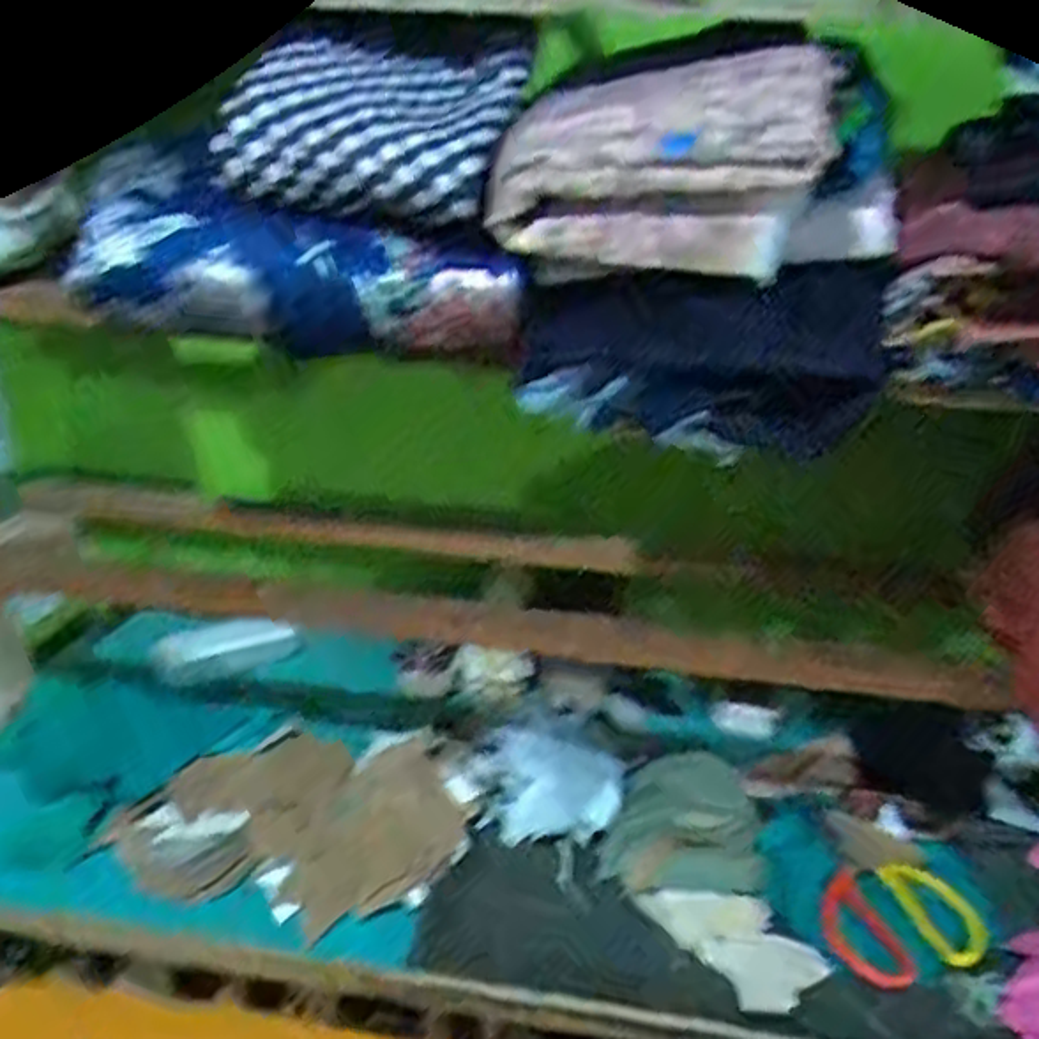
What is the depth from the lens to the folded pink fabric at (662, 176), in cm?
61.7
